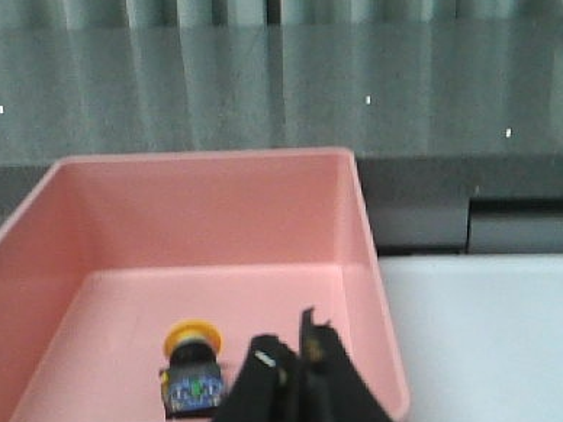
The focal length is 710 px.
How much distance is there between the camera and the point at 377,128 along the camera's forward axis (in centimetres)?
65.4

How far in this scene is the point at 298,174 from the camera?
1.894ft

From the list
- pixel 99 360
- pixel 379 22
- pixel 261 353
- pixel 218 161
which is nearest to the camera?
pixel 261 353

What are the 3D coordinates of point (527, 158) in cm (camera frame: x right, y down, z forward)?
(20.2, -4.3, 58.6)

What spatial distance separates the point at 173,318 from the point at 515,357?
249mm

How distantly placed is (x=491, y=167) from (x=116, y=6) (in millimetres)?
806

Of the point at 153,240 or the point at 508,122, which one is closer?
the point at 153,240

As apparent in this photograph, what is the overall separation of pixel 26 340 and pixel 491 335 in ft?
1.061

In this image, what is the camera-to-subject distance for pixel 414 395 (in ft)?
1.523

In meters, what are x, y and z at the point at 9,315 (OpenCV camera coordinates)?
(-0.173, 0.066, 0.460)

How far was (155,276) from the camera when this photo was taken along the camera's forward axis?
1.982ft

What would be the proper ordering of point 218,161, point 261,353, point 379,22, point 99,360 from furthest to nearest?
point 379,22, point 218,161, point 99,360, point 261,353

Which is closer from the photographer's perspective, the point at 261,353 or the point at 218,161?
the point at 261,353

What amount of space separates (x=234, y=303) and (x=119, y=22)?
78.6 cm

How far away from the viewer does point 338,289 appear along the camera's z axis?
579mm

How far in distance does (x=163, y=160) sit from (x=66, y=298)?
0.131m

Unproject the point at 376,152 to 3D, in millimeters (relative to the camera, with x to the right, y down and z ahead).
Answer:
(80, -49, 599)

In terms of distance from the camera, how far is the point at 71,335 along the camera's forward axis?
531mm

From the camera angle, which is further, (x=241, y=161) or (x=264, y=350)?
(x=241, y=161)

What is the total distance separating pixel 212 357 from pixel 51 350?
0.136 meters

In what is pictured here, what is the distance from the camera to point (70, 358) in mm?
507

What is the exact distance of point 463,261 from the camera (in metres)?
0.611

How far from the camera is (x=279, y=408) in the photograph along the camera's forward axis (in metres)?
0.089
